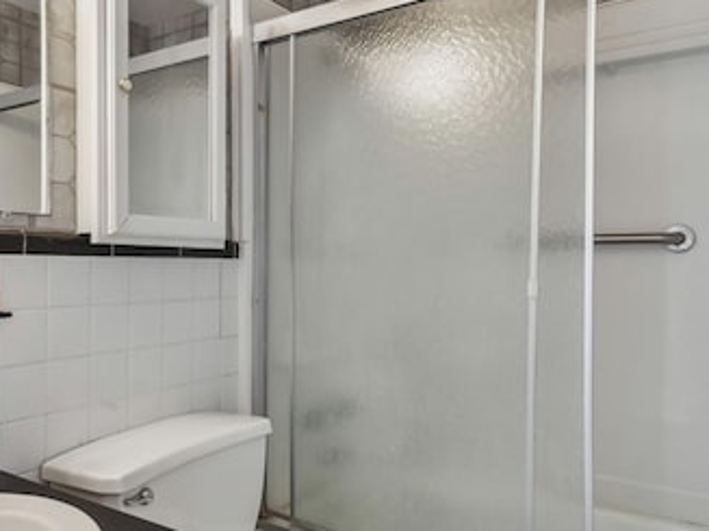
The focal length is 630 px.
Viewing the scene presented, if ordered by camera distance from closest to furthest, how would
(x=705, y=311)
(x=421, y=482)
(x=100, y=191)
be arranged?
(x=100, y=191) < (x=421, y=482) < (x=705, y=311)

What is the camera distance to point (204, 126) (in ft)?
4.83

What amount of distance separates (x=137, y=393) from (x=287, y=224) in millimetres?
577

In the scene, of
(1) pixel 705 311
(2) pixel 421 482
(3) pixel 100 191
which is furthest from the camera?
(1) pixel 705 311

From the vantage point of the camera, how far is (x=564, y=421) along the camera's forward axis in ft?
4.26

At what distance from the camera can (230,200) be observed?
162 centimetres

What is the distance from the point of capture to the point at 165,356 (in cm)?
141

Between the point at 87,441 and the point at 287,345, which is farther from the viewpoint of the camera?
the point at 287,345

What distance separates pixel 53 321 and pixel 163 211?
35cm

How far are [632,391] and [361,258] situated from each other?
93 centimetres

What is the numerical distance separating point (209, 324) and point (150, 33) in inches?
27.4

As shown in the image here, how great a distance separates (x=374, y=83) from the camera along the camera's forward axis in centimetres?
151

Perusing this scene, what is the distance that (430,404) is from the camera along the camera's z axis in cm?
146

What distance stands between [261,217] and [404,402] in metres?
0.60

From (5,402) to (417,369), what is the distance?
2.83 feet

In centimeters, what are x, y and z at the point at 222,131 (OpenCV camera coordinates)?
(-32, -32, 148)

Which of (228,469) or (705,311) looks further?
(705,311)

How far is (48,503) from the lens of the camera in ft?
2.80

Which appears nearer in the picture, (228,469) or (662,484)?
(228,469)

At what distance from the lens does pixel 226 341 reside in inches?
63.5

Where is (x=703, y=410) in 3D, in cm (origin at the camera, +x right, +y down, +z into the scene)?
(92, 39, 184)

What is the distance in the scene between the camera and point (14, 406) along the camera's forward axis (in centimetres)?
105

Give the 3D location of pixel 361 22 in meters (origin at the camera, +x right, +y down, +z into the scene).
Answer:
(0.01, -0.58, 1.53)
